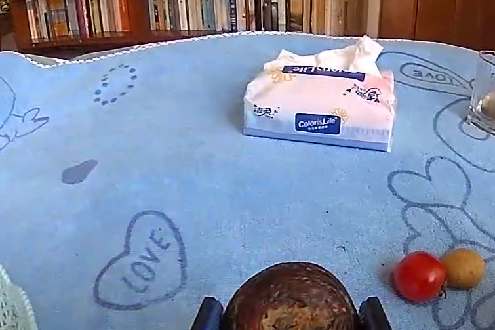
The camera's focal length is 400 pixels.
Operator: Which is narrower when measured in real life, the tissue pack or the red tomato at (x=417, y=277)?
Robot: the red tomato
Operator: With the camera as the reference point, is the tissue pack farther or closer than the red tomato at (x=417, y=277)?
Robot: farther
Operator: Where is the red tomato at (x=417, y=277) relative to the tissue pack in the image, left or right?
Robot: right
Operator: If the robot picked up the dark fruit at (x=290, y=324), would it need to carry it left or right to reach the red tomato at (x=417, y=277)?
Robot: right
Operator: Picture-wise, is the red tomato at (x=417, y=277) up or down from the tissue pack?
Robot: down
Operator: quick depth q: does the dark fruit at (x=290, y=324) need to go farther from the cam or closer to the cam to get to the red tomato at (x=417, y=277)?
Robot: farther
